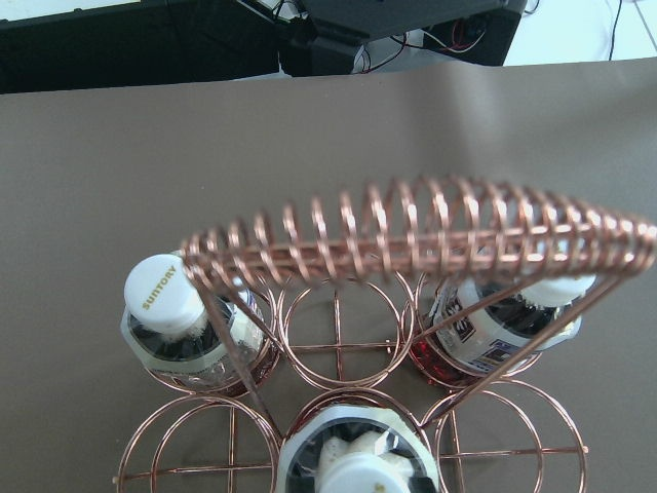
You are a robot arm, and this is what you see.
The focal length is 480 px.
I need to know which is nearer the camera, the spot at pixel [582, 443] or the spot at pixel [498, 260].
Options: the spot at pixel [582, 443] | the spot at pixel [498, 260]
the spot at pixel [498, 260]
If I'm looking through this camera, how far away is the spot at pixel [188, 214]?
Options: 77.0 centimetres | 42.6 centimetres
42.6 centimetres
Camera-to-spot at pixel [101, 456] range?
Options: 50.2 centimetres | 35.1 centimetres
35.1 centimetres
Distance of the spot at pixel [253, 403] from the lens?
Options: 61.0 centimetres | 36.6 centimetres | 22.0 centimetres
36.6 centimetres
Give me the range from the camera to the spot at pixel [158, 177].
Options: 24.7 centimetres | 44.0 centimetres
44.0 centimetres
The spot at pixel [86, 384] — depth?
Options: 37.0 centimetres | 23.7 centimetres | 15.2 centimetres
37.0 centimetres
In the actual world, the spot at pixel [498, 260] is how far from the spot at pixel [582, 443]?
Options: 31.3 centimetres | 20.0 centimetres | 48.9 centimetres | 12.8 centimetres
31.3 centimetres
